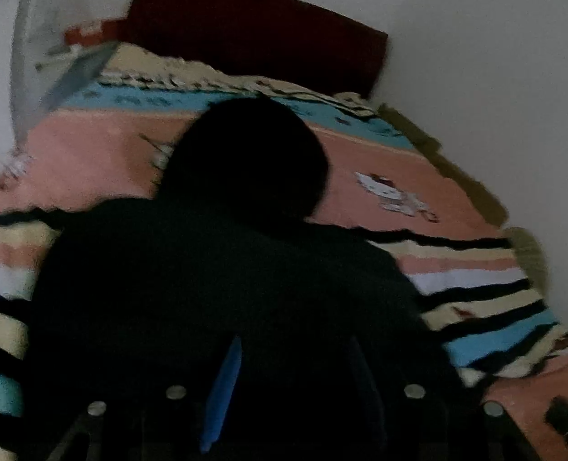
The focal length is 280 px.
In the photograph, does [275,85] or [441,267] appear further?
[275,85]

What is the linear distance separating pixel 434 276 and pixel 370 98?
1.454m

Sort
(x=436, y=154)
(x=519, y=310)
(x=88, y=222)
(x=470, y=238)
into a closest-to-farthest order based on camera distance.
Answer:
(x=88, y=222) → (x=519, y=310) → (x=470, y=238) → (x=436, y=154)

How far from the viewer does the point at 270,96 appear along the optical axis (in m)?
1.133

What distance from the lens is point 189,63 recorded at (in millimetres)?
1137

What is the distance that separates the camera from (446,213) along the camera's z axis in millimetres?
770

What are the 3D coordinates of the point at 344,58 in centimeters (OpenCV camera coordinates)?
(32.9, -100.9, 136.8)

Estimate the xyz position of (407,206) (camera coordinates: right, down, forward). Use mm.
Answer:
(341, -73, 724)

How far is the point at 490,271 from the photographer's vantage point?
1.896 feet

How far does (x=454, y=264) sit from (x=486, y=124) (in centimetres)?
69.6

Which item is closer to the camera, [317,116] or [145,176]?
[145,176]

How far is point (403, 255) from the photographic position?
0.529 metres

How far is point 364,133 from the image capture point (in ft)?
3.710

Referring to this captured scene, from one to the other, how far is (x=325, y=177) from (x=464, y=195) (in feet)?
2.218

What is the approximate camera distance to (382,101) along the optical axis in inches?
58.62

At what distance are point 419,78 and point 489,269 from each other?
1093 mm

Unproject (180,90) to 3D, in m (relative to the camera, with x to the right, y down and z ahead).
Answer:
(-0.405, -0.561, 0.950)

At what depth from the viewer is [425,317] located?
0.417 m

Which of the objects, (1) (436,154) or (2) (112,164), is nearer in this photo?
(2) (112,164)

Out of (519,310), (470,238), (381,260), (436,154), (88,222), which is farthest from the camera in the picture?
(436,154)

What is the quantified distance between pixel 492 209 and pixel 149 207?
1.035 m

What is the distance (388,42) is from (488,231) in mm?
1351

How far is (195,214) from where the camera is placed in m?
0.363
